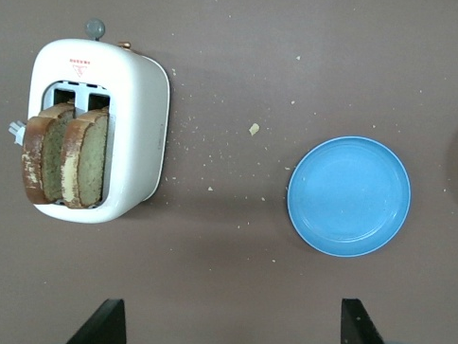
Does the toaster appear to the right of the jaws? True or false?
False.
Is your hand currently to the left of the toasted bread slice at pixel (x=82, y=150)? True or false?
False.
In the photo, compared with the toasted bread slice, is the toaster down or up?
Up.
